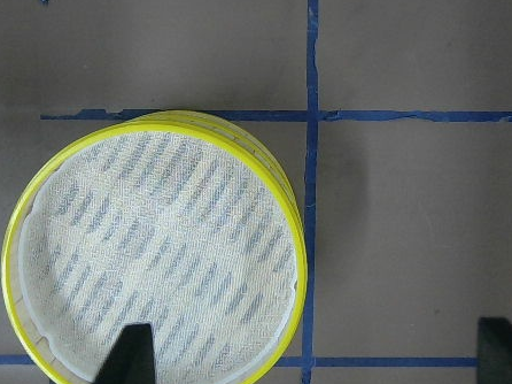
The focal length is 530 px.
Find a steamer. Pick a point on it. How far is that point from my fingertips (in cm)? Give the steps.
Where the fingertips would meet: at (311, 334), depth ~ 16.0 cm
Steamer: at (155, 268), depth ~ 42.1 cm
Ahead = object depth - fingertip depth = 42.1 - 16.0 = 26.1 cm
Right of the fingertips ~ -10.3 cm
Down from the fingertips ~ 4.2 cm
Straight-line distance = sqrt(ahead**2 + right**2 + down**2) = sqrt(26.1**2 + (-10.3)**2 + 4.2**2) = 28.4 cm
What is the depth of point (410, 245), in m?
0.51
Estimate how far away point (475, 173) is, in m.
0.50
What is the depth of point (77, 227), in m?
0.41
